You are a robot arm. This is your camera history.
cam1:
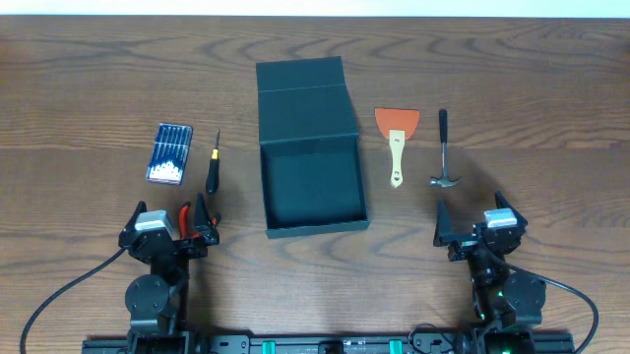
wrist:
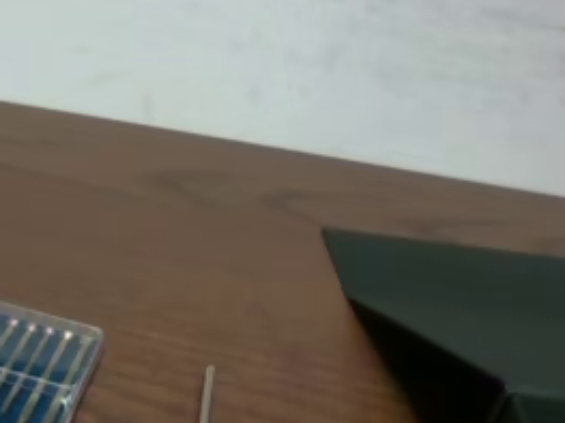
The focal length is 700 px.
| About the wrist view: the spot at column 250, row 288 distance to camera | 43.2 centimetres |
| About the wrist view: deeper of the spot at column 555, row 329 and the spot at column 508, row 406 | The spot at column 555, row 329 |
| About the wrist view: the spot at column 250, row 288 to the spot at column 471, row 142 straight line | 28.3 centimetres |
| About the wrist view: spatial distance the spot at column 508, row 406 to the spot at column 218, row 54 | 38.7 centimetres |
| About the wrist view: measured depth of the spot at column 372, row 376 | 38.9 centimetres |
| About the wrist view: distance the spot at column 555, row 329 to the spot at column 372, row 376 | 11.3 centimetres |
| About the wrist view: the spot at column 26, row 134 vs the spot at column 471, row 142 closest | The spot at column 26, row 134 |
